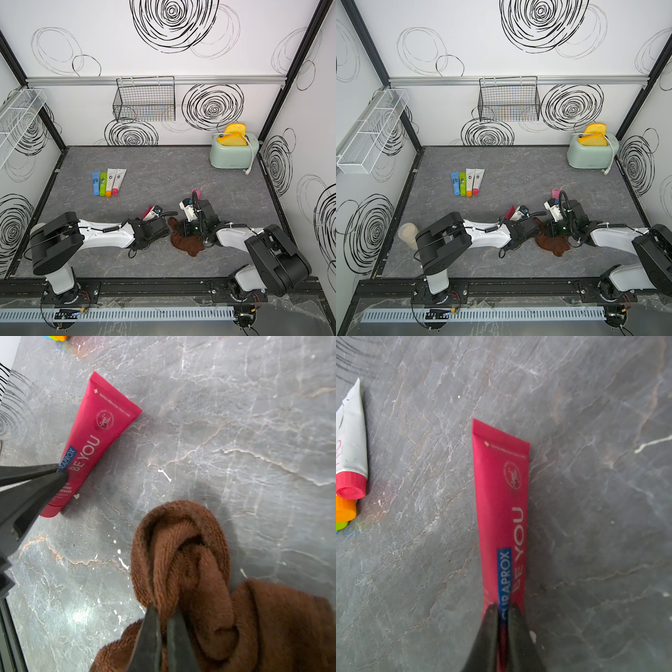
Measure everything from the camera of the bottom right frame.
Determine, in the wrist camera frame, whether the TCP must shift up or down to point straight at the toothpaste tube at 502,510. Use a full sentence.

For the jaws to point directly at the toothpaste tube at 502,510, the camera frame direction is up.

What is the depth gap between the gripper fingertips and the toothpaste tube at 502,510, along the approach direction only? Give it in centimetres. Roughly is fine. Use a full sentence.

Along the gripper's pointing direction, the toothpaste tube at 502,510 lies ahead of the fingertips by 2 cm.

